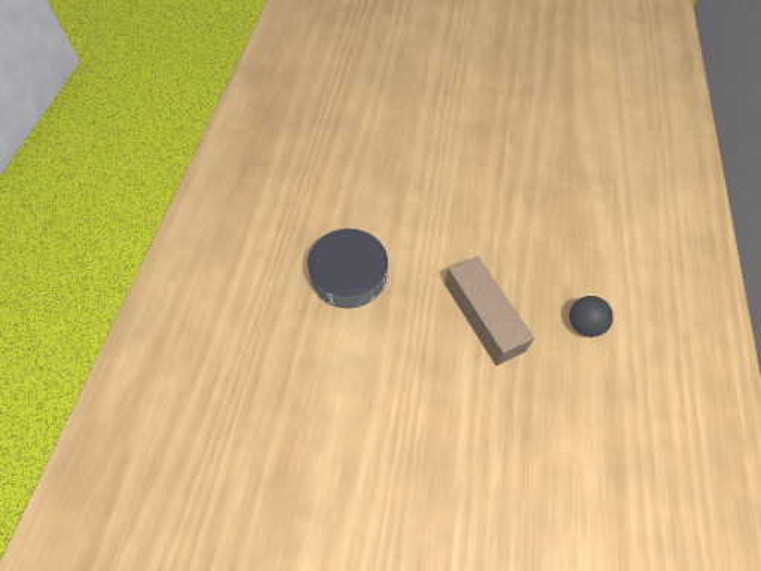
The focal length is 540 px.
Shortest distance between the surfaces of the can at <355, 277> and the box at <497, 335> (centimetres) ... 6.4
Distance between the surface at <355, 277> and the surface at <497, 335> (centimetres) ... 15.4
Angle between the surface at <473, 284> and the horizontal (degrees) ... 0
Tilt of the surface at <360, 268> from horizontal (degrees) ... 0
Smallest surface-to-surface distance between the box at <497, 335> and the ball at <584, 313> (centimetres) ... 5.2
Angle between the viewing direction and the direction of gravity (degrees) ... 30
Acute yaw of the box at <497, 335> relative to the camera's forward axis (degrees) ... 28
